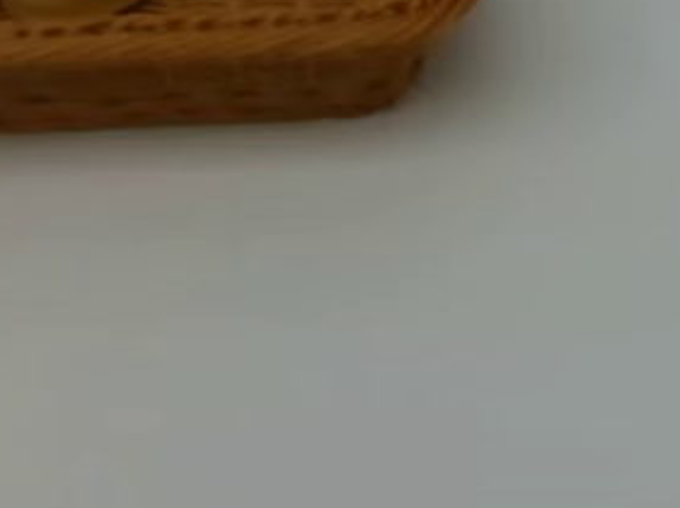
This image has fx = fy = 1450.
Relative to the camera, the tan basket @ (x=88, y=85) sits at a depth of 52 cm.
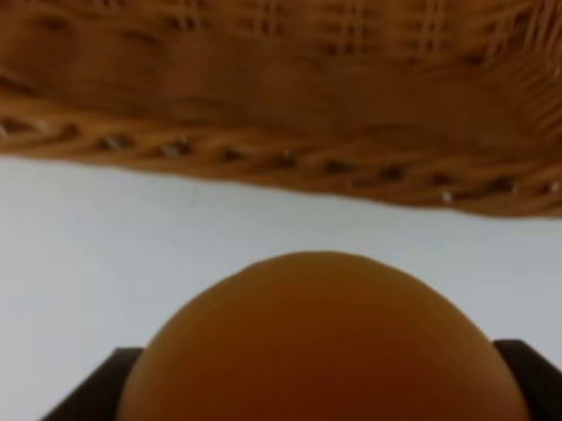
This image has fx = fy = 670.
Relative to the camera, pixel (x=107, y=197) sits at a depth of 24 cm.
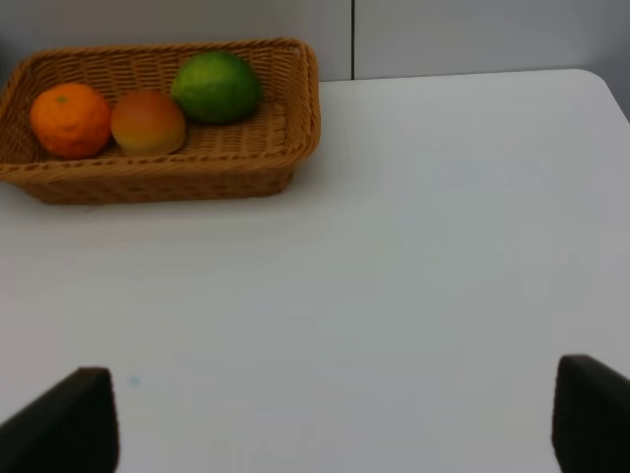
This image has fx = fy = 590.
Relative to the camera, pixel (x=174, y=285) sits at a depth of 48 cm.
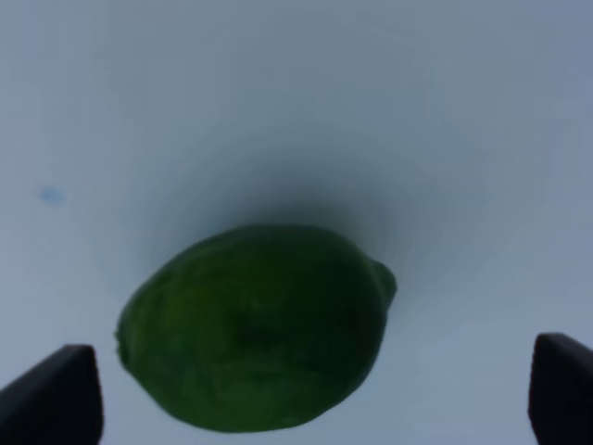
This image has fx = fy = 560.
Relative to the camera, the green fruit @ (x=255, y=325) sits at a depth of 16 cm.
